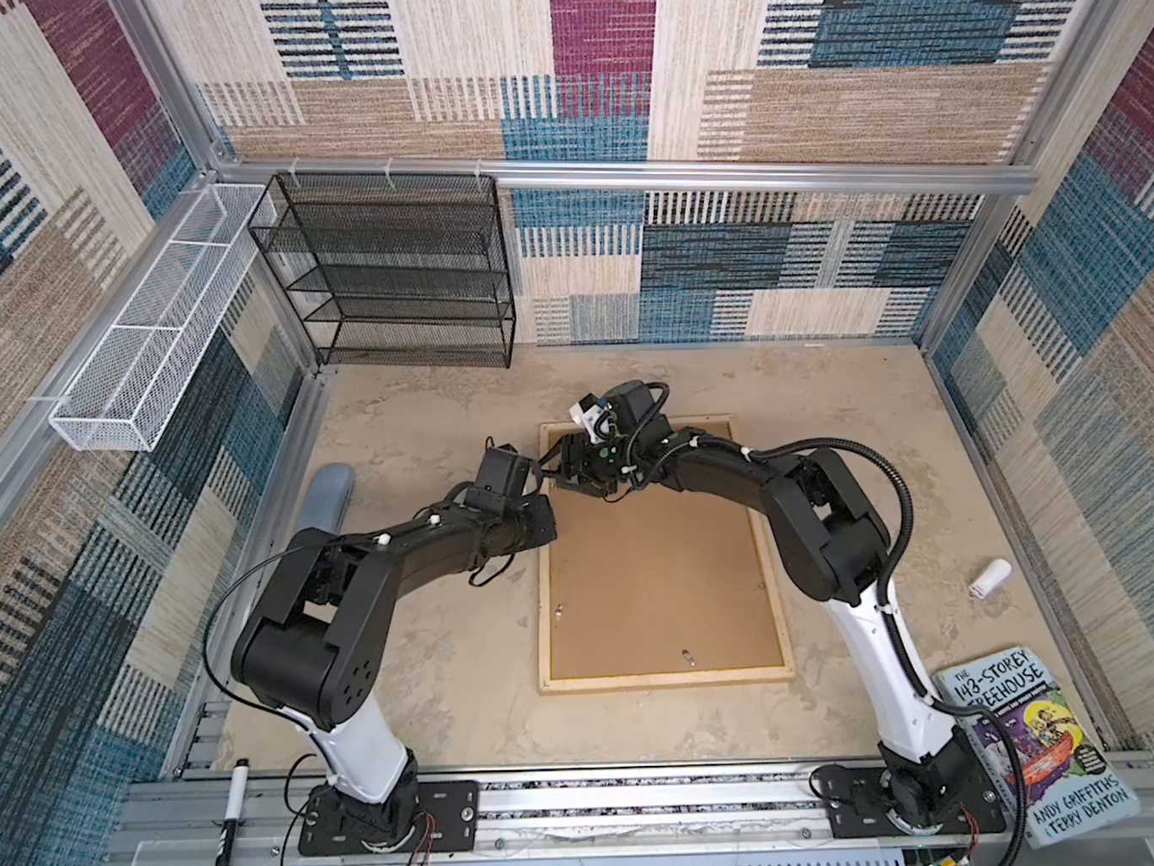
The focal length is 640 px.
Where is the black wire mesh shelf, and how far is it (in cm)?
(380, 270), 113.0 cm
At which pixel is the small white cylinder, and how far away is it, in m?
(997, 572), 0.909 m
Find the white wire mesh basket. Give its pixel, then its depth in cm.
(130, 390), 72.0 cm
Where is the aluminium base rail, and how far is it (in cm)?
(166, 839), 73.9 cm
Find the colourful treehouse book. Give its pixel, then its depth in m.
(1072, 785), 0.744 m
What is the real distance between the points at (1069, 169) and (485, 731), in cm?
109.3
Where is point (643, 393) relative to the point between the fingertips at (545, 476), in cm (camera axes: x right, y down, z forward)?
14.1, -12.5, -14.0
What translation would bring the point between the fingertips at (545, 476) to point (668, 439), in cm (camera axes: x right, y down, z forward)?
17.2, -6.4, -16.6
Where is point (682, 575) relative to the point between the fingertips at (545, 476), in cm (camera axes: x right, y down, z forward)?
20.3, 13.8, -6.3
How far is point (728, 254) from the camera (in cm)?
112.4
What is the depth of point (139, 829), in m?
0.757
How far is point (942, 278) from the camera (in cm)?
117.0
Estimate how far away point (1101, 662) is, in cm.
86.5
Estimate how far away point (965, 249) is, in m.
1.094
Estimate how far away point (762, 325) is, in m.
1.250
